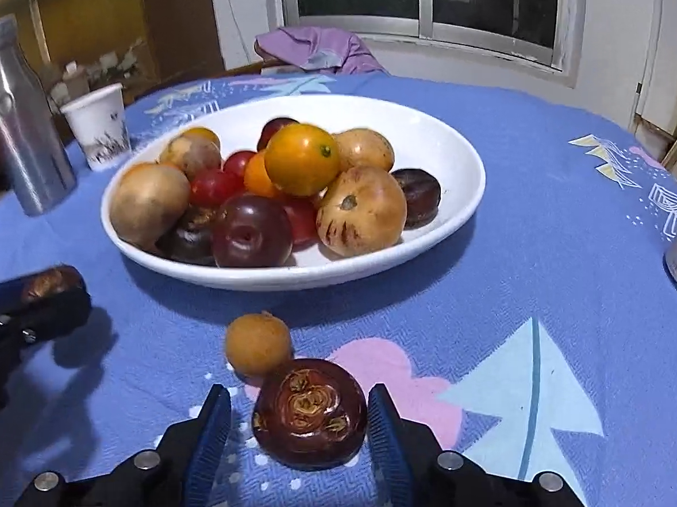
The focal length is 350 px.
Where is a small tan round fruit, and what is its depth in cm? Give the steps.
Pixel: (257, 343)
Endpoints: (228, 362), (285, 324)
Size in the image = sqrt((285 - 228)^2 + (362 - 324)^2) = 69 px
True size ≈ 2.8 cm
Distance = focal length * true size / size in the image = 350 * 2.8 / 69 = 14.2 cm
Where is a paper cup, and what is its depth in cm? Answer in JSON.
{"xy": [97, 121], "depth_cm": 28.4}
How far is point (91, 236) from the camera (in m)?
0.24
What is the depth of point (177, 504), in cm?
6.5
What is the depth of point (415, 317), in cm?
16.3
